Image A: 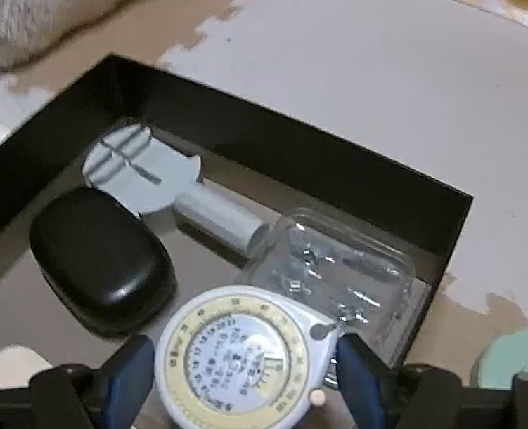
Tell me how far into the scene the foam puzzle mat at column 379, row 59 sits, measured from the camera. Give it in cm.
36.8 centimeters

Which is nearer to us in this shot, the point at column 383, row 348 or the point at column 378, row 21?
the point at column 383, row 348

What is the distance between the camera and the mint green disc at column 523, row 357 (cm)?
21.4 centimeters

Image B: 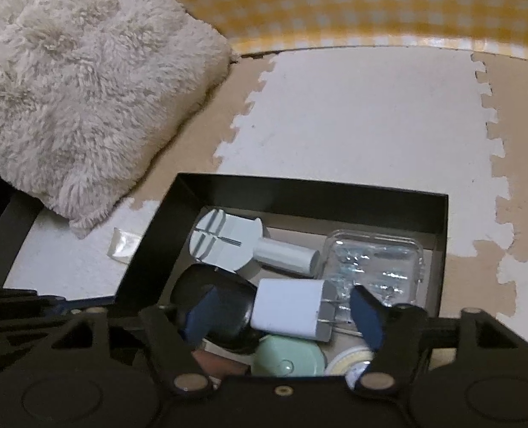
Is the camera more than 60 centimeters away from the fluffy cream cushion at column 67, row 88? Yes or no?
no

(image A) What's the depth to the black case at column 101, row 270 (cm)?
22.1 centimeters

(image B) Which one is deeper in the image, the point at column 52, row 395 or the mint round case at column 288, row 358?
the mint round case at column 288, row 358

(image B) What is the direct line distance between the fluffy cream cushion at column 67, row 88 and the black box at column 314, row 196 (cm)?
28.9 centimeters

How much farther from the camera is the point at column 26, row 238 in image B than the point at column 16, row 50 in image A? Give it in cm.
7.3 centimeters

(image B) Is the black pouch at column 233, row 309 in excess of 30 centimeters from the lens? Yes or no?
no

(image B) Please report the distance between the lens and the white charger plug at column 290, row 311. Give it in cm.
18.0 centimeters

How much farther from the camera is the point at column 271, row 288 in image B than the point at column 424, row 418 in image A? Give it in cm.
11.9 centimeters

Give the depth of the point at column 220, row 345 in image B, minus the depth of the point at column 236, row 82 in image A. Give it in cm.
-14.7 centimeters

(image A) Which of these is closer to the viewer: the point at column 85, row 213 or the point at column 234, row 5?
the point at column 85, row 213

